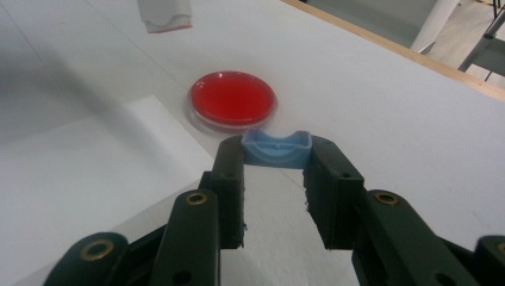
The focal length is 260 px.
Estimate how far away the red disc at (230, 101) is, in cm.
22.9
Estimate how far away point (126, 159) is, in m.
0.186
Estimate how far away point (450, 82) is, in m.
0.328
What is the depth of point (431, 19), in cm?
139.1
